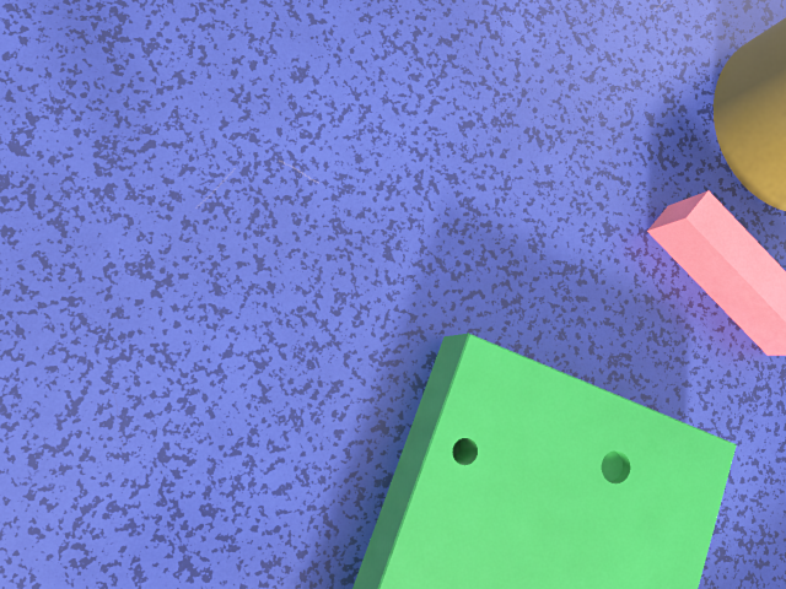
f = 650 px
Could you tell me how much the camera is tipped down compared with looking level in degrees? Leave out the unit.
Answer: 76
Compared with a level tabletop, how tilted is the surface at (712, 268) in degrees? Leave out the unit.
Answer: 90
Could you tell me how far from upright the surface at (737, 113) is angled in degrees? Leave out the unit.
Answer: 0
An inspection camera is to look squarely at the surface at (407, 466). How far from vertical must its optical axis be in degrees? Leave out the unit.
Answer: 90
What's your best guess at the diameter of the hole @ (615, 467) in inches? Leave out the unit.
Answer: 0.4
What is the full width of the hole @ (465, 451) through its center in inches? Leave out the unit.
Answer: 0.3
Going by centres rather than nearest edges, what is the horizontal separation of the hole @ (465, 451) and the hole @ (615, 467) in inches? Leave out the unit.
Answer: 1.9
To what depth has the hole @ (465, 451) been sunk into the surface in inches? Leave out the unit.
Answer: 0.6
